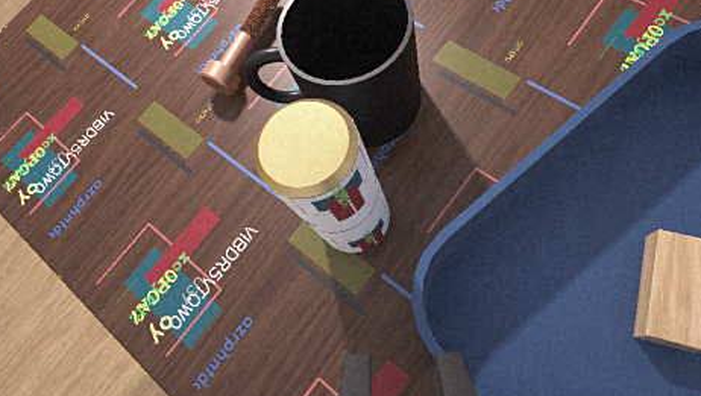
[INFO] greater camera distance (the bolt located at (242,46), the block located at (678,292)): the bolt
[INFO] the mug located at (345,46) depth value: 376 millimetres
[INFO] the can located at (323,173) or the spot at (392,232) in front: the can located at (323,173)
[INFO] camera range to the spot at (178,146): 401 millimetres
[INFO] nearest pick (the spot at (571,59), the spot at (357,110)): the spot at (357,110)
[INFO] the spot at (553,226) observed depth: 317 millimetres
